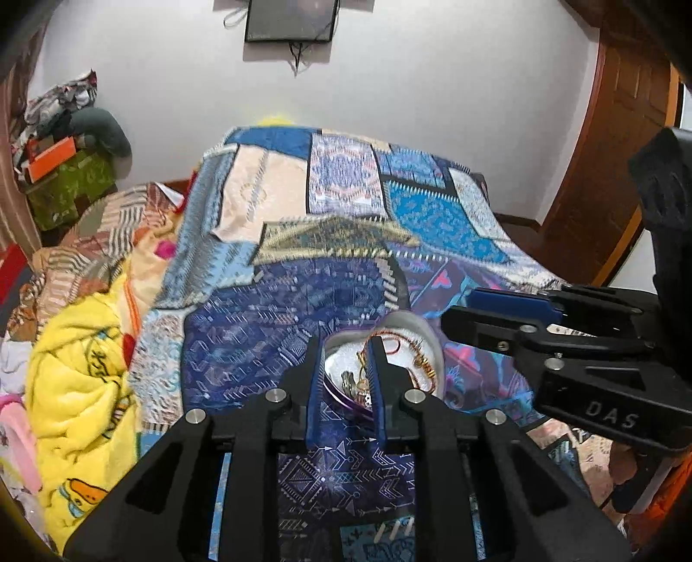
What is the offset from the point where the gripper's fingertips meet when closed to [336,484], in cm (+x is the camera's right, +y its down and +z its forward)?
(-0.7, 10.2, 0.7)

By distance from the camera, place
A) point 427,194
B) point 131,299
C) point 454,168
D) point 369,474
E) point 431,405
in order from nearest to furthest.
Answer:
1. point 431,405
2. point 369,474
3. point 131,299
4. point 427,194
5. point 454,168

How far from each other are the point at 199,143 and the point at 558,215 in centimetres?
250.4

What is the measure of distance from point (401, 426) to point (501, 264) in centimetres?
48.3

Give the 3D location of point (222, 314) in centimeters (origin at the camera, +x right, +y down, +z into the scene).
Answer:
(-11.1, 3.2, 21.7)

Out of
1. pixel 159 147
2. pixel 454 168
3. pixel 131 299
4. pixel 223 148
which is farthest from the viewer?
pixel 159 147

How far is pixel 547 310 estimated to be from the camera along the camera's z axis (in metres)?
0.10

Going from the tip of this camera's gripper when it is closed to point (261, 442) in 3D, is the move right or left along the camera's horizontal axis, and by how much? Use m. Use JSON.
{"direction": "left", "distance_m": 0.023}

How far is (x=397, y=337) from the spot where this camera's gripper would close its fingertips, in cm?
8.8

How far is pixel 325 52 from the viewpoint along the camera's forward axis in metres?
0.91

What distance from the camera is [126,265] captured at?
377mm

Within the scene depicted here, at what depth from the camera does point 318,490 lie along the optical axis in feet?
0.44

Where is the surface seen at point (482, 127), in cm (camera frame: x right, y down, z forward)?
(82.0, -91.6, 127.3)

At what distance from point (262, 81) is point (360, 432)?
1384mm

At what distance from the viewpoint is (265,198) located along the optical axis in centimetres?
47.6

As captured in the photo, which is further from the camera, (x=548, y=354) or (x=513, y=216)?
(x=513, y=216)

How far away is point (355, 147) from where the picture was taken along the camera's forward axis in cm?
64.5

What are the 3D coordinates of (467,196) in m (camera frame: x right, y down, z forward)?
(0.335, -0.228, 0.665)

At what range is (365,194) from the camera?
556 millimetres

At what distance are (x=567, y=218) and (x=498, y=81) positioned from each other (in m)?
1.14

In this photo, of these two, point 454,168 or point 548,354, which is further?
point 454,168

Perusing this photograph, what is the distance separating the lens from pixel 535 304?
0.341 feet

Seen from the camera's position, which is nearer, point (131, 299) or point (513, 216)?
point (131, 299)

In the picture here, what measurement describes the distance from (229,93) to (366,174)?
97.1 cm

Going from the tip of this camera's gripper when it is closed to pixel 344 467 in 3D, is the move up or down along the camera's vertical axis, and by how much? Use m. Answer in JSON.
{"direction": "down", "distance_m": 0.095}

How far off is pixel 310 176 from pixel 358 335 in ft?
1.50

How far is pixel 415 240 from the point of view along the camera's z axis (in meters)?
0.38
